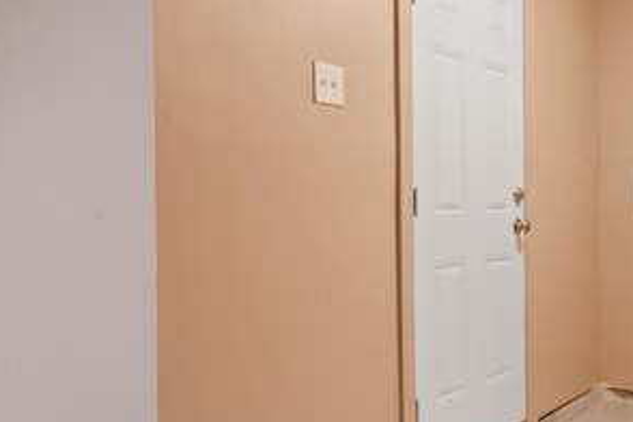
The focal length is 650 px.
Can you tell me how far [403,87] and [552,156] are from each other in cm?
123

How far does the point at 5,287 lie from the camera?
2.28m

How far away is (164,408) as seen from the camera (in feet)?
5.31

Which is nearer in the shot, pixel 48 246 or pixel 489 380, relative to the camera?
pixel 48 246

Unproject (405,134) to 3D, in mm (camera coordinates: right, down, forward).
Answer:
(318, -265, 2253)

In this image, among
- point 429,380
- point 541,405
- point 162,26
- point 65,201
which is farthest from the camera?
point 541,405

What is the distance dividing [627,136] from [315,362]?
2398mm

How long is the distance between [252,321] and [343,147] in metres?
0.61

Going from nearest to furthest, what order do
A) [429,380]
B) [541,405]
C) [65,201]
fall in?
1. [65,201]
2. [429,380]
3. [541,405]

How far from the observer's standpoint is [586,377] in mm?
3362

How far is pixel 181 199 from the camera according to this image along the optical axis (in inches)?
65.2

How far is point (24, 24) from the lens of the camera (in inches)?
85.0

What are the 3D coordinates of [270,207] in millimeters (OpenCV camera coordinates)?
(-120, -9, 1855)

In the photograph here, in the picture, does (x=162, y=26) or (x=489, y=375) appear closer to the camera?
(x=162, y=26)

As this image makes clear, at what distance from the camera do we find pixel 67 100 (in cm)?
195

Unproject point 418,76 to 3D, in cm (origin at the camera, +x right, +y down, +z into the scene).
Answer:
(38, -49, 237)

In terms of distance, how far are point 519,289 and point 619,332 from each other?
3.25ft

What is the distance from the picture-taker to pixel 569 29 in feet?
10.7

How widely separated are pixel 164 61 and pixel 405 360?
4.18 feet

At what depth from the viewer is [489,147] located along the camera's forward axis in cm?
271

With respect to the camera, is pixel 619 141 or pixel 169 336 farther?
pixel 619 141

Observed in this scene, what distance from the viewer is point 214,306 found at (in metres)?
1.72

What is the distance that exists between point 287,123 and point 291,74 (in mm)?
147
